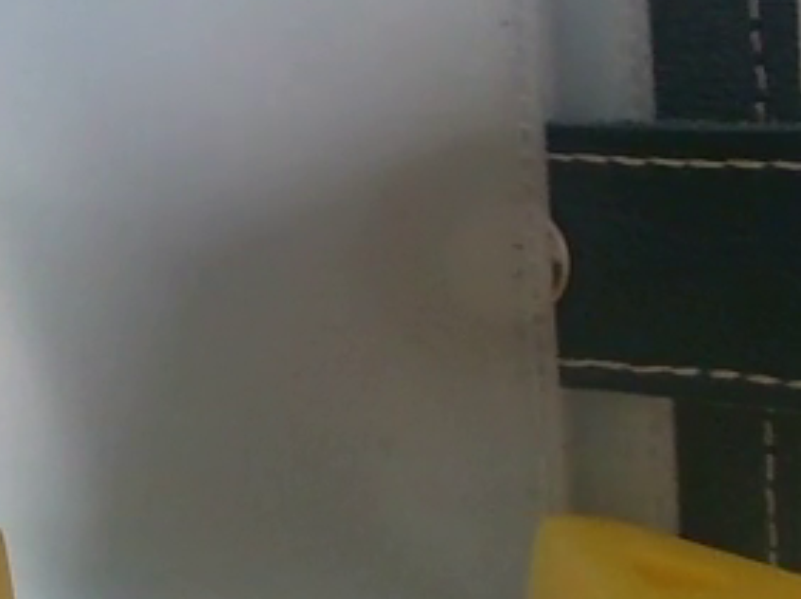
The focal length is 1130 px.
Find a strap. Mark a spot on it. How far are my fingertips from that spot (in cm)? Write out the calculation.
Where the fingertips would meet: at (268, 579), depth ≈ 9.3 cm
Strap: at (776, 237), depth ≈ 8.2 cm
Forward = object depth − fingertip depth = 8.2 − 9.3 = -1.1 cm
Right of the fingertips ≈ 3.7 cm
Down from the fingertips ≈ -2.9 cm
Straight-line distance = √(forward² + right² + down²) = √((-1.1)² + 3.7² + (-2.9)²) = 4.8 cm
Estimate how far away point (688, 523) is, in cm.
9.5
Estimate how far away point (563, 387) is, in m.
0.091
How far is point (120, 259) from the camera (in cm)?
10.3
